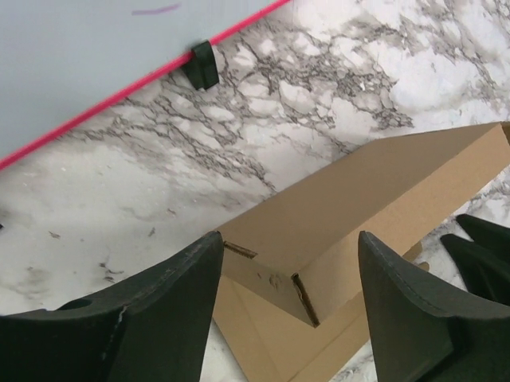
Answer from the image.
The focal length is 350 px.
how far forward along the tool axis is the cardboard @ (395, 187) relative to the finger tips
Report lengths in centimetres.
5.6 cm.
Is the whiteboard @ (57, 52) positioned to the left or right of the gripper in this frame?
For the whiteboard @ (57, 52), it's left.
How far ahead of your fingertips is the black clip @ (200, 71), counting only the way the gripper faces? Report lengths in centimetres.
Looks like 12.4 cm.
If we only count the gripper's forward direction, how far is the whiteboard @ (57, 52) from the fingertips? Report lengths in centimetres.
About 7.2 cm along the axis.
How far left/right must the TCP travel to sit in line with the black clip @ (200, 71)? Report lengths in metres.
Estimate: 0.060 m left.
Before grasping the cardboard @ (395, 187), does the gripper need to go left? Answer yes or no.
no
